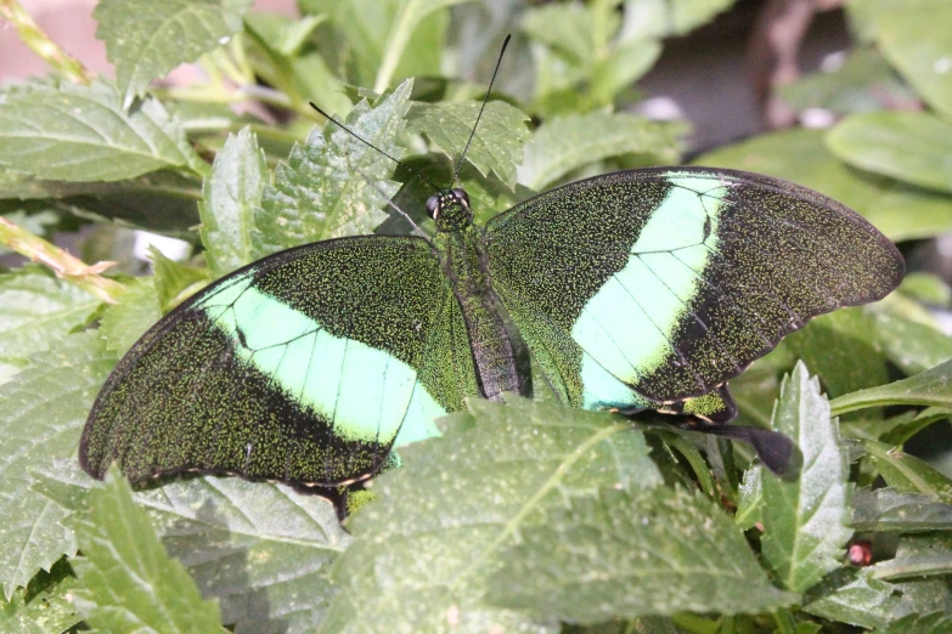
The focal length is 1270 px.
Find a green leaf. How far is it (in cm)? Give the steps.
Pixel: (474, 513)
Edges: (324, 627), (613, 415)
Size in pixels = √((613 - 324)² + (627 - 415)²) = 358 px
True size ≈ 3.8 cm
Distance from the camera = focal length × true size / size in pixels = 1270 × 3.8 / 358 = 13.5 cm
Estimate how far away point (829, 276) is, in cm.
14.9
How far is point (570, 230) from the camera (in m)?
0.162
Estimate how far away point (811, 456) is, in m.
0.138
